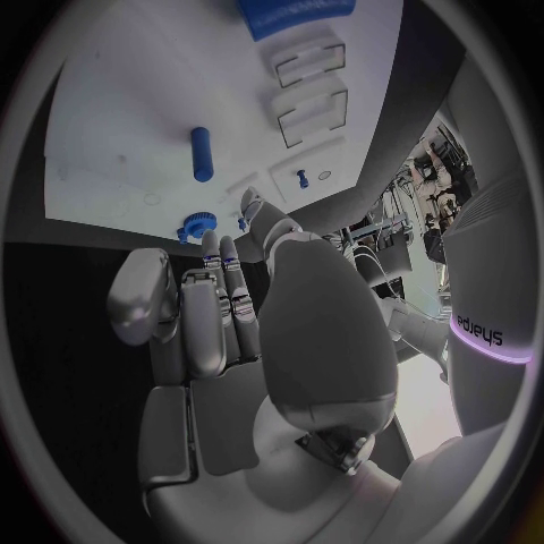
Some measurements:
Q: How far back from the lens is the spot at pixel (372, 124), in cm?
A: 13.9 cm.
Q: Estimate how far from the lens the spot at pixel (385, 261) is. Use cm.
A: 120.0 cm.
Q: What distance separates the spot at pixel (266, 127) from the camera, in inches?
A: 5.1 in.
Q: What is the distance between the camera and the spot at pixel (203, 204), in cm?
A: 21.7 cm.
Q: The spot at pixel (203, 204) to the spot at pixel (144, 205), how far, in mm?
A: 89 mm.
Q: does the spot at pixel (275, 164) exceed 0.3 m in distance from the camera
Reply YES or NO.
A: NO.
